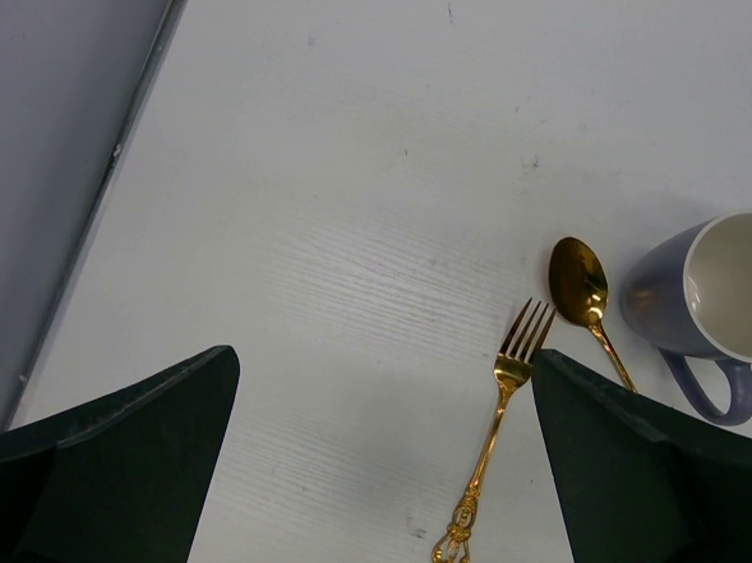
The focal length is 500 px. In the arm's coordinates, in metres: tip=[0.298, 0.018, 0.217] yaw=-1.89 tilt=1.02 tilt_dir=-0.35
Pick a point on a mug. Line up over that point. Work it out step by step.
Mug: at (724, 292)
Going straight down, the gripper lands at: (382, 363)
Gap right in the image ≈ 0.226 m
Gap up in the image ≈ 0.046 m
Image right, in the arm's axes = (cos(yaw), sin(yaw)) = (cos(-1.89), sin(-1.89)) = (-0.314, -0.949)
Image up, in the arm's axes = (-sin(yaw), cos(yaw)) = (0.949, -0.314)
Move = gap right · image right + gap up · image up = 0.226 · (-0.314, -0.949) + 0.046 · (0.949, -0.314) = (-0.027, -0.229) m
Target = tip + move = (0.298, 0.018) + (-0.027, -0.229) = (0.271, -0.211) m
Length of the move = √((-0.027)² + (-0.229)²) = 0.231 m
Lined up already (within 0.02 m)? 0.231 ≥ 0.02, so no
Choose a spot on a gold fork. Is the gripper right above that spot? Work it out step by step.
Gold fork: at (512, 368)
Going straight down, the gripper lands at: (382, 363)
Gap right in the image ≈ 0.092 m
Gap up in the image ≈ -0.003 m
Image right, in the arm's axes = (cos(yaw), sin(yaw)) = (cos(-1.89), sin(-1.89)) = (-0.314, -0.949)
Image up, in the arm's axes = (-sin(yaw), cos(yaw)) = (0.949, -0.314)
Move = gap right · image right + gap up · image up = 0.092 · (-0.314, -0.949) + (-0.003) · (0.949, -0.314) = (-0.032, -0.086) m
Target = tip + move = (0.298, 0.018) + (-0.032, -0.086) = (0.266, -0.068) m
Length of the move = √((-0.032)² + (-0.086)²) = 0.092 m
Lined up (within 0.02 m)? 0.092 ≥ 0.02, so no
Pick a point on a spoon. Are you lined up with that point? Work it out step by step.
Spoon: at (577, 278)
Going straight down, the gripper lands at: (382, 363)
Gap right in the image ≈ 0.130 m
Gap up in the image ≈ 0.056 m
Image right, in the arm's axes = (cos(yaw), sin(yaw)) = (cos(-1.89), sin(-1.89)) = (-0.314, -0.949)
Image up, in the arm's axes = (-sin(yaw), cos(yaw)) = (0.949, -0.314)
Move = gap right · image right + gap up · image up = 0.130 · (-0.314, -0.949) + 0.056 · (0.949, -0.314) = (0.012, -0.141) m
Target = tip + move = (0.298, 0.018) + (0.012, -0.141) = (0.310, -0.123) m
Length of the move = √(0.012² + (-0.141)²) = 0.142 m
Lined up (within 0.02 m)? 0.142 ≥ 0.02, so no
